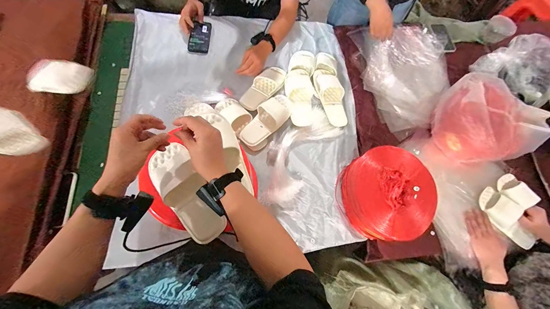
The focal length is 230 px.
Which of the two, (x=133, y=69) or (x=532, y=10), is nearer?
(x=133, y=69)

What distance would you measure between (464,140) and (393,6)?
0.599 meters

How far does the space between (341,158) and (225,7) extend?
0.917 metres

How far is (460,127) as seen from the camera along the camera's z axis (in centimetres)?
78.8

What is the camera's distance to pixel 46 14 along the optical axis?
817 mm

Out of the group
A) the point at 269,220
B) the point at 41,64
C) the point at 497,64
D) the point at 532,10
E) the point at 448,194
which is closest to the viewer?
the point at 269,220

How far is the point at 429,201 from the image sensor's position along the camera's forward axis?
69.0cm

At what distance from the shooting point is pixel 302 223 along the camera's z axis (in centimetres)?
75.4

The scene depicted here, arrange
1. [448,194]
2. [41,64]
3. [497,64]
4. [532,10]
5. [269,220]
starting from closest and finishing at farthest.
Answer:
[269,220]
[41,64]
[448,194]
[497,64]
[532,10]

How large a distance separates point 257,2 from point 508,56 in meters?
1.067

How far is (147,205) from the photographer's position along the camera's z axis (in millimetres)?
424

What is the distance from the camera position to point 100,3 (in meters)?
0.856

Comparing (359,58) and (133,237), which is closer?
(133,237)

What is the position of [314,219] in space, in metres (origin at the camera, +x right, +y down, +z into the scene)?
(0.130, 0.213, 0.762)

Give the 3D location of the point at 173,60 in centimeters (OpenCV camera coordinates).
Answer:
(-39.5, -36.6, 89.9)

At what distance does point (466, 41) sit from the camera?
1111 millimetres

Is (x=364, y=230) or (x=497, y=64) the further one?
(x=497, y=64)

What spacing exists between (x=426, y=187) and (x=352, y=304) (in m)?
0.500

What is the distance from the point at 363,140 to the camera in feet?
2.846

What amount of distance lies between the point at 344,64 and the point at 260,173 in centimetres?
56.5

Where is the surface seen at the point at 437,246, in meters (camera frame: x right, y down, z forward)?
(0.551, 0.313, 0.785)

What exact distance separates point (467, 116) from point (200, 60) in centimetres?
97.2

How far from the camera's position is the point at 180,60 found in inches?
35.54
